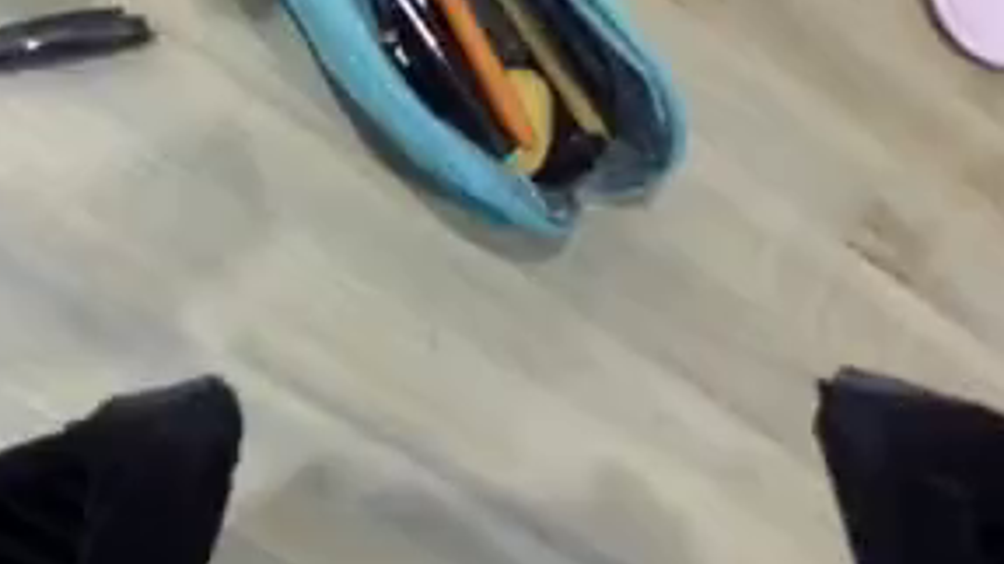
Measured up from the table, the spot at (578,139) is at 0.02 meters.
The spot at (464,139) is 0.04 meters above the table.
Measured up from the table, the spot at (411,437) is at 0.00 meters.
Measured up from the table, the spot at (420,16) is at 0.04 meters.
